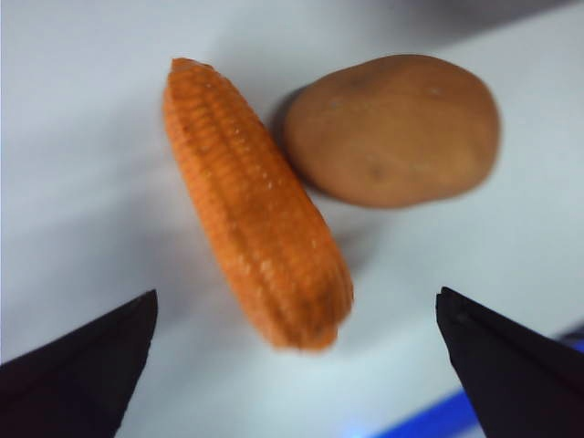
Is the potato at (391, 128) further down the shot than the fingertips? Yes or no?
No.

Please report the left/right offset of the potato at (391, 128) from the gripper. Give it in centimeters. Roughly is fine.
3 to the right

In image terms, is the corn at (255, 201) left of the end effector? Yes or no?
Yes.

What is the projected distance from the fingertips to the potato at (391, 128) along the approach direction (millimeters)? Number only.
42

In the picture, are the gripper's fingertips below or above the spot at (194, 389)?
Above.

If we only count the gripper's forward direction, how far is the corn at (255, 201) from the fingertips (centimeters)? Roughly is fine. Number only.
3

